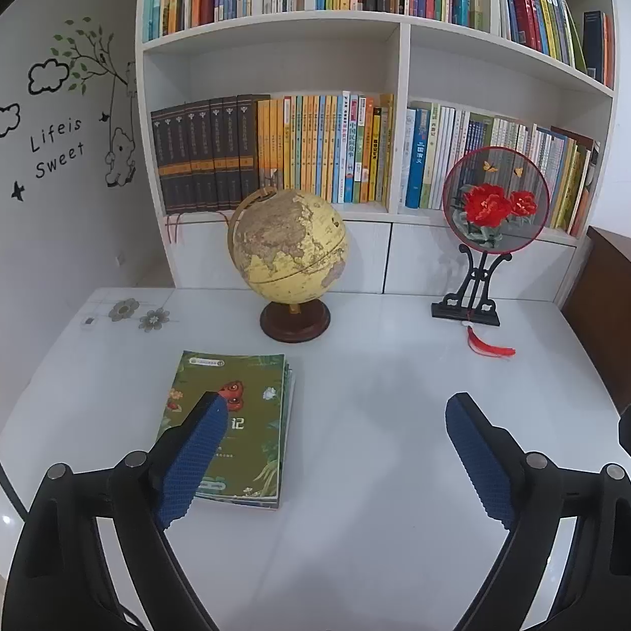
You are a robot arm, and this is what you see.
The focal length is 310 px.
**Question:** For my lab report, what is the width of the yellow globe at (290, 243)? (in inches) Answer in a sentence.
**Answer:** I'd say 7.0 inches.

**Question:** how far is the olive-green book at (242, 472) from the yellow globe at (290, 243) in real life
(in inches) Tell me briefly.
**Answer:** 12.1 inches

**Question:** Kindly provide the distance between the blue book at (422, 116) and the bookshelf at (305, 52). (in inches) Tell me briefly.
**Answer:** About 13.1 inches apart.

**Question:** Is it the bookshelf at (305, 52) or the olive-green book at (242, 472) that's closer to the camera? Answer in a sentence.
**Answer:** The olive-green book is nearer the lens.

**Question:** Which has the lower depth value, the yellow globe at (290, 243) or the blue book at (422, 116)? Answer in a sentence.
**Answer:** Pretty sure it's the yellow globe.

